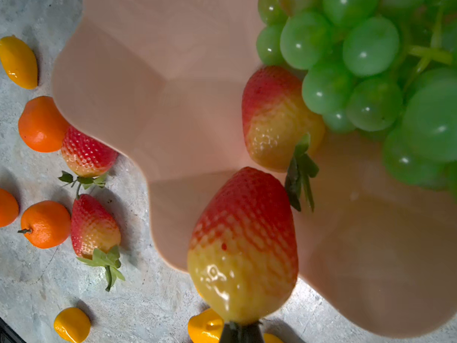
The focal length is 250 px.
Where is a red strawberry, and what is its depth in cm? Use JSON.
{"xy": [243, 243], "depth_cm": 8.7}
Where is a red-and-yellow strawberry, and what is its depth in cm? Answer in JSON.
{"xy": [278, 120], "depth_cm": 11.3}
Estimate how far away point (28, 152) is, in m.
0.258
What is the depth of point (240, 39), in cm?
15.4
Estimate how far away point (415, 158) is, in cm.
7.9
